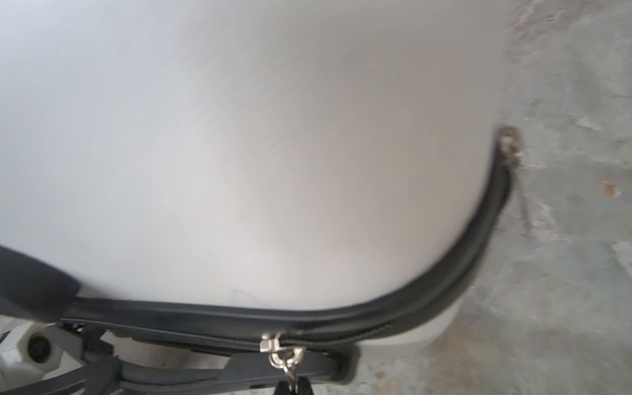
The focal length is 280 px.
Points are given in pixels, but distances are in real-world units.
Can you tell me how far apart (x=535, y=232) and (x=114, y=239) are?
220 mm

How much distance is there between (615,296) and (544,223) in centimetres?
4.7

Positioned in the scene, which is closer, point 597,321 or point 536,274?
point 597,321

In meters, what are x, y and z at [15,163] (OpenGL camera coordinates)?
(-0.058, 0.006, -0.050)

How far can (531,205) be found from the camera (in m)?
0.20

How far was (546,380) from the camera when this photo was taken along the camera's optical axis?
5.73 inches

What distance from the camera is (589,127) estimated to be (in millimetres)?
217

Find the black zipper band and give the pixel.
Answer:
(401, 311)

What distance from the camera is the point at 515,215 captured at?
19.8 centimetres

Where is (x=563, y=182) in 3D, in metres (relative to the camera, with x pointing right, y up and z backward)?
(0.155, 0.007, -0.201)

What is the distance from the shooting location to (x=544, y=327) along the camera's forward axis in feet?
0.52

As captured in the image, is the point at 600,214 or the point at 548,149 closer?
the point at 600,214

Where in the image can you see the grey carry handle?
(229, 375)

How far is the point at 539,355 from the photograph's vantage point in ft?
0.50

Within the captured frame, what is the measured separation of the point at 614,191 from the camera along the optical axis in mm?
189

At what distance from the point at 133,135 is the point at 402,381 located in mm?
179

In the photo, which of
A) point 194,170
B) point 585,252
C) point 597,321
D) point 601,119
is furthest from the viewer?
point 601,119

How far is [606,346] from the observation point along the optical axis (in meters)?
0.15

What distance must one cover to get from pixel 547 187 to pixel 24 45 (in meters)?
0.25
